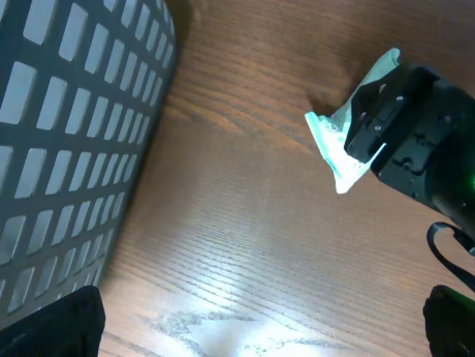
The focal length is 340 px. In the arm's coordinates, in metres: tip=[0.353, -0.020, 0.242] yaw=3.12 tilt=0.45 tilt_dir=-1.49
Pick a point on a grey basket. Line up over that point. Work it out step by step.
Grey basket: pixel (50, 68)
Spot straight below the gripper: (272, 218)
Gap right in the image ≈ -0.103 m
Gap up in the image ≈ 0.089 m
Image right, in the arm's axes = (cos(yaw), sin(yaw)) = (cos(3.12), sin(3.12)) = (-1.000, 0.022)
Image up, in the arm's axes = (-sin(yaw), cos(yaw)) = (-0.022, -1.000)
Move = gap right × image right + gap up × image up = -0.103 × (-1.000, 0.022) + 0.089 × (-0.022, -1.000) = (0.101, -0.091) m
New position = tip + move = (0.353, -0.020) + (0.101, -0.091) = (0.454, -0.111) m
Distance to move = √(0.101² + (-0.091)²) = 0.136 m
Already lined up (within 0.02 m)? 0.136 ≥ 0.02, so no
